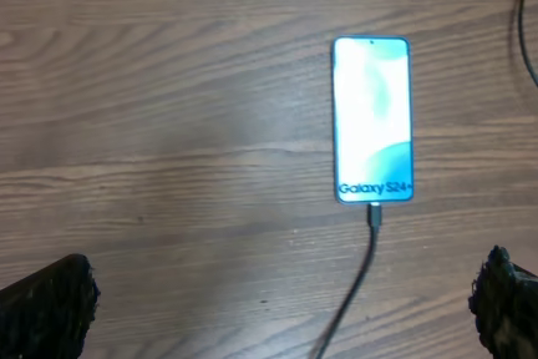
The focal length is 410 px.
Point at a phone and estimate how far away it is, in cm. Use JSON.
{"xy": [372, 120], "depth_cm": 39.1}
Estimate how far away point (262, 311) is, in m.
0.375
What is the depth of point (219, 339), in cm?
36.9
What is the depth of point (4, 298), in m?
0.070
